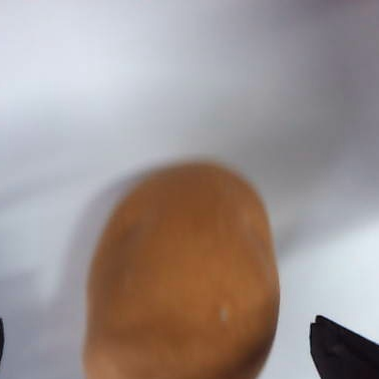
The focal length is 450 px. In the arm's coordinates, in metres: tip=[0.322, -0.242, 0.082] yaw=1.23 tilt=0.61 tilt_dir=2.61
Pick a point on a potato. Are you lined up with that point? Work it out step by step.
Potato: pixel (181, 296)
Going straight down, the gripper lands at: (156, 334)
Error right in the image ≈ 0.007 m
Error up in the image ≈ 0.012 m
Image right, in the arm's axes = (cos(yaw), sin(yaw)) = (cos(1.23), sin(1.23)) = (0.334, 0.942)
Image up, in the arm's axes = (-sin(yaw), cos(yaw)) = (-0.942, 0.334)
Move = error right × image right + error up × image up = 0.007 × (0.334, 0.942) + 0.012 × (-0.942, 0.334) = (-0.009, 0.011) m
Target = tip + move = (0.322, -0.242) + (-0.009, 0.011) = (0.313, -0.231) m
Distance to move = √((-0.009)² + 0.011²) = 0.014 m
Lined up (within 0.02 m)? 0.014 < 0.02, so yes
